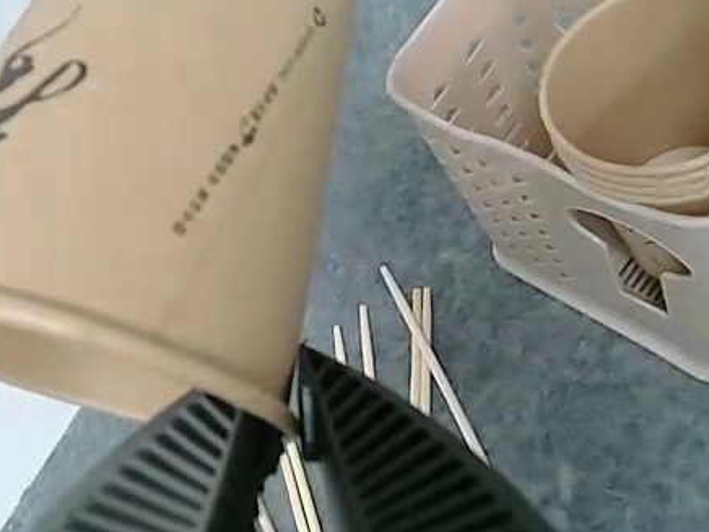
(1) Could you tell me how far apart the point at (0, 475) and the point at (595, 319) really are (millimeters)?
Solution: About 378 mm
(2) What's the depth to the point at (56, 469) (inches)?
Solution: About 19.3 in
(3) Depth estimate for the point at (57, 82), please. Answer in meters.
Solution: About 0.103 m
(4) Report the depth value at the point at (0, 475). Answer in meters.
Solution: About 0.472 m
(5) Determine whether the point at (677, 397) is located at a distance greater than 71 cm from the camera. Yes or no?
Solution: No
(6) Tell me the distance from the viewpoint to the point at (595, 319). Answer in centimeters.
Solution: About 37.7 cm
